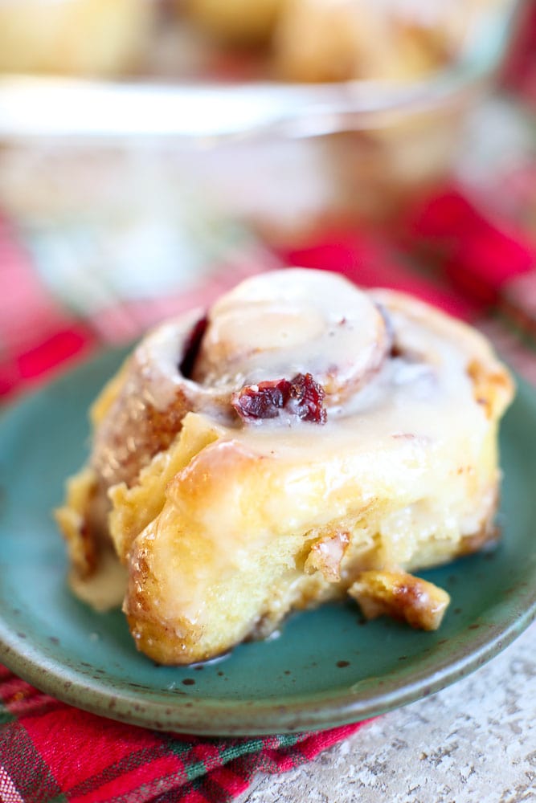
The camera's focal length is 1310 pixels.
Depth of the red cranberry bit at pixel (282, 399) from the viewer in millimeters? approx. 240 millimeters
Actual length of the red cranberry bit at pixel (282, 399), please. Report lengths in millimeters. approx. 17 millimeters
